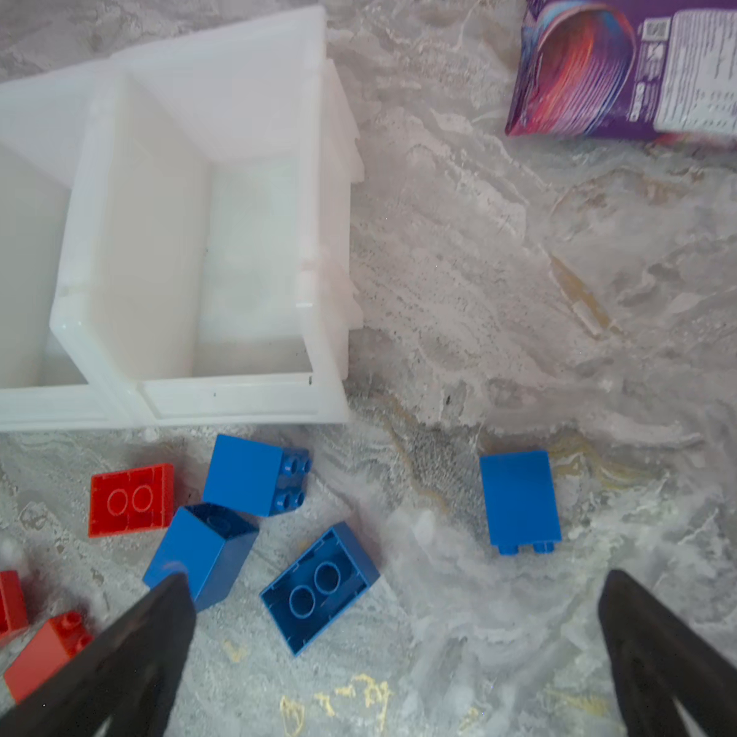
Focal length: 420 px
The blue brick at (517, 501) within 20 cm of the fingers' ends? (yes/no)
Yes

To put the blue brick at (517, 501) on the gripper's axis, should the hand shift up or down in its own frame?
Down

